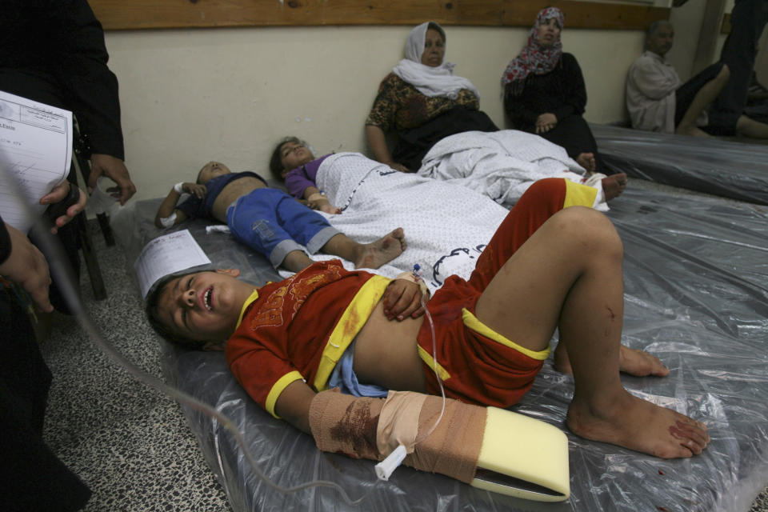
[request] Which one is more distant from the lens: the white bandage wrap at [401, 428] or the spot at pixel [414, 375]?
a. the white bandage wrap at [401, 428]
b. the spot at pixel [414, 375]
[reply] b
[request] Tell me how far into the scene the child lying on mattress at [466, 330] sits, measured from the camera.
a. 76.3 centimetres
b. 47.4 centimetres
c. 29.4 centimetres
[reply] a
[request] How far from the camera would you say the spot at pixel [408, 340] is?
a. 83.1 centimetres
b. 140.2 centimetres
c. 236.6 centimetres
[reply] a
